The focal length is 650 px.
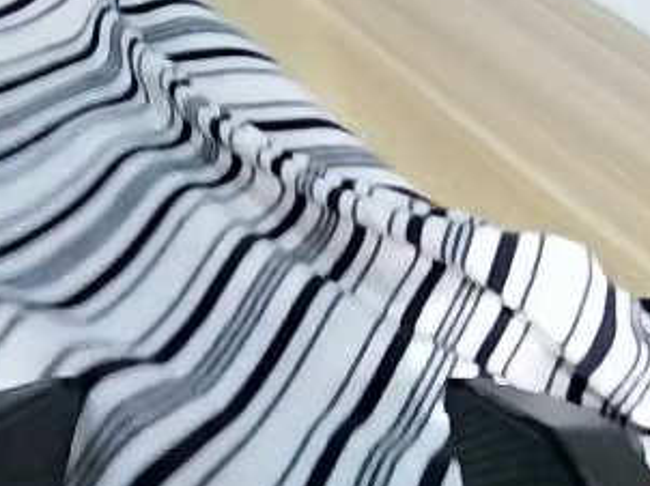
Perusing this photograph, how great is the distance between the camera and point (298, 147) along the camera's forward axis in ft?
0.734

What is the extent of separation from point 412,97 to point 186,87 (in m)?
0.157

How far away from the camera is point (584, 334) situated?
0.209m

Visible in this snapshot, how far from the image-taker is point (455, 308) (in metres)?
0.202

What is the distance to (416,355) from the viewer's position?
7.38 inches

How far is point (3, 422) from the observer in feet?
0.233

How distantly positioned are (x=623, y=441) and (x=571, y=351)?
5.51 inches

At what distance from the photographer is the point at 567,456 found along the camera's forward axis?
0.231 ft

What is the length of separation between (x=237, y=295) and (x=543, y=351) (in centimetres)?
9.3

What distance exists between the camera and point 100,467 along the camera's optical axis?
0.334ft

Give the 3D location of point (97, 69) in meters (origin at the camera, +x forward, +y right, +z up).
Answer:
(0.221, -0.076, 0.058)

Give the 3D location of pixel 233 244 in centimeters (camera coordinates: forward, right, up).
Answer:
(19.0, -2.6, 0.0)

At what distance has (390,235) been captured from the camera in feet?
0.683

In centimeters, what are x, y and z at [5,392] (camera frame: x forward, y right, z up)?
(8.2, -4.3, -2.0)

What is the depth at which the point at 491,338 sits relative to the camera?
0.201 meters
